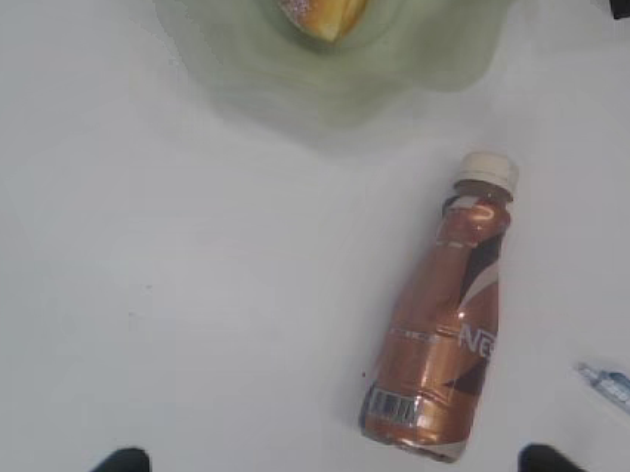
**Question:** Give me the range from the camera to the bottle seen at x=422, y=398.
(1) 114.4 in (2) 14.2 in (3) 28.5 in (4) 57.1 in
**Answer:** (2) 14.2 in

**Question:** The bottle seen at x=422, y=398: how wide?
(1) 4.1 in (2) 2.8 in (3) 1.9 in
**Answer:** (3) 1.9 in

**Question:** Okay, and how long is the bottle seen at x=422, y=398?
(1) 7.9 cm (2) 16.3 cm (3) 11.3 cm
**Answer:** (2) 16.3 cm

